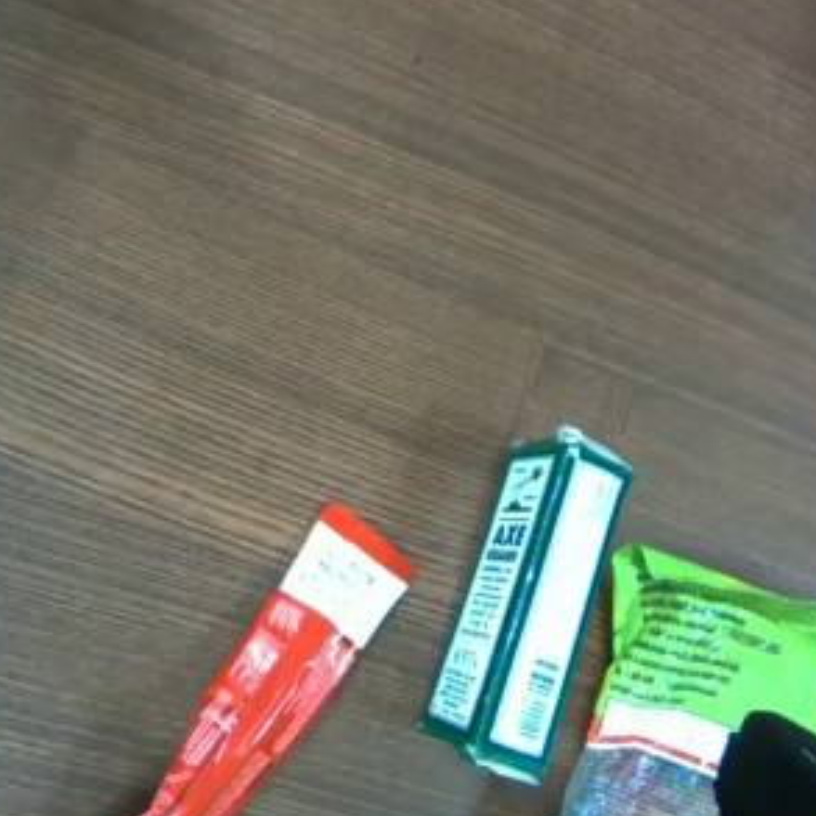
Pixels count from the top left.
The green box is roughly 1.4 inches across.
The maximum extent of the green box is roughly 3.8 inches.
